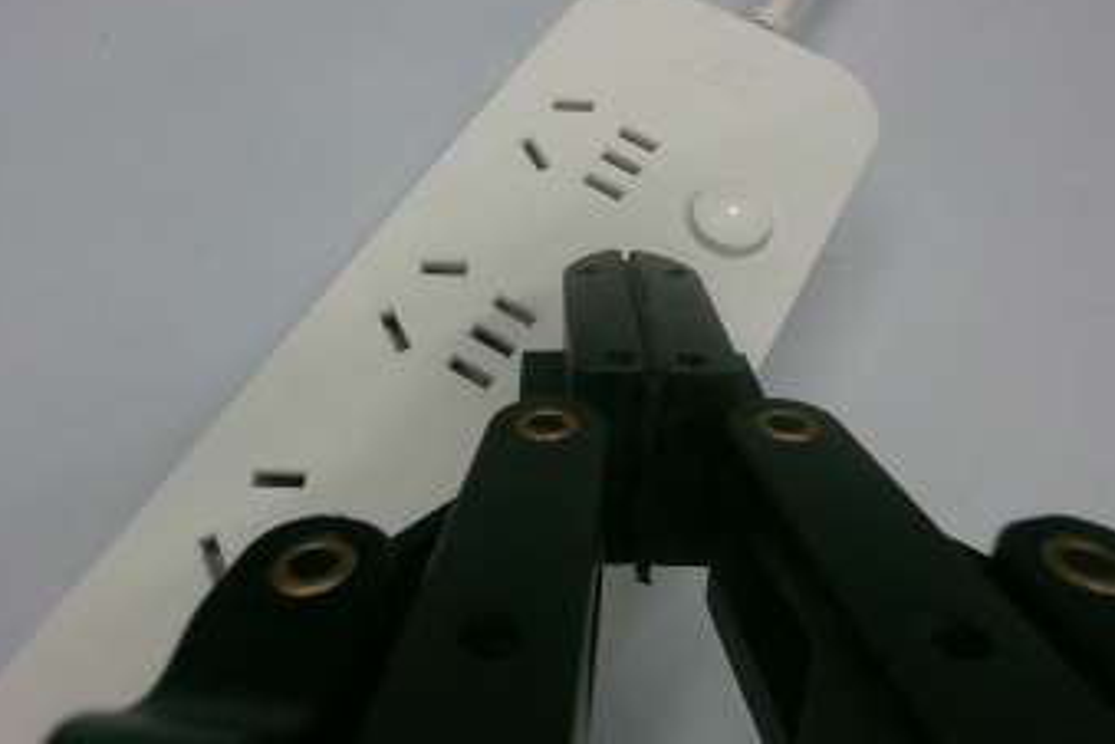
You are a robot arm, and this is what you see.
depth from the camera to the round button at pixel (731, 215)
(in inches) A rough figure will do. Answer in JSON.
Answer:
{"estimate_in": 5}
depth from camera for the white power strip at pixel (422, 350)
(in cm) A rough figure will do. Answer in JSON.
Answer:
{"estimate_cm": 12}
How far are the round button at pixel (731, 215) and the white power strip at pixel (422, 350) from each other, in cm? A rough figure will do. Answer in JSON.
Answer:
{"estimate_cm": 6}
